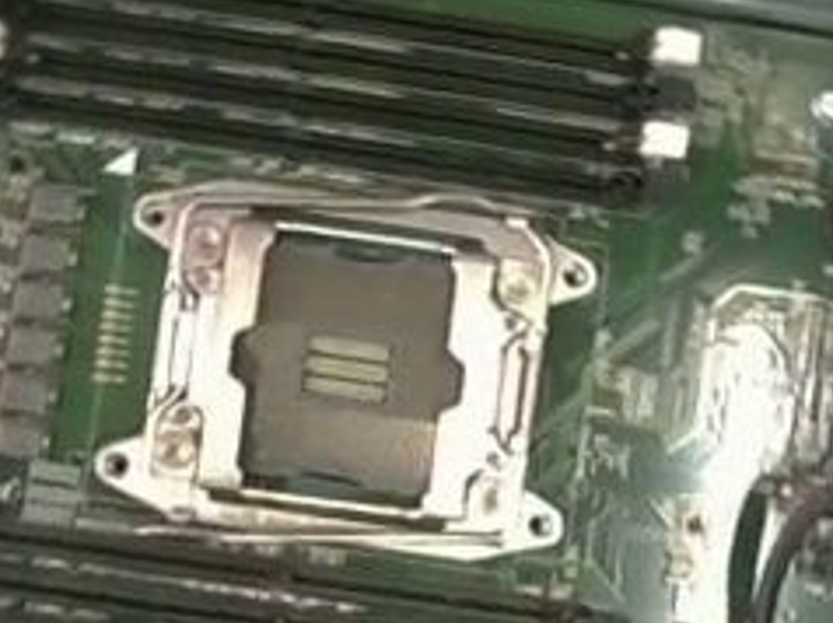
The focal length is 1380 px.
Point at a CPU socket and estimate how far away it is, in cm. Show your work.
Position in the image: (348, 341)
Endpoints: (160, 343), (535, 391)
Span in the image = sqrt((535 - 160)^2 + (391 - 343)^2) = 378 px
Physical span: about 8.3 cm
Distance from the camera = focal length * physical span / span in the image = 1380 * 8.3 / 378 = 30.3 cm
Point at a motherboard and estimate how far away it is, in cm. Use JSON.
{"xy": [208, 393], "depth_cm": 29.9}
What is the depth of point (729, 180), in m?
0.309
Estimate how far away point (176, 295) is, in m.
0.303
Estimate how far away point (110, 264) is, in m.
0.306
